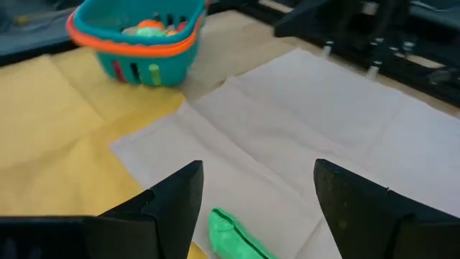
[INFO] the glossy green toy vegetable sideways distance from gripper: 8 millimetres left.
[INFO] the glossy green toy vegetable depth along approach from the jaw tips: 48 millimetres.
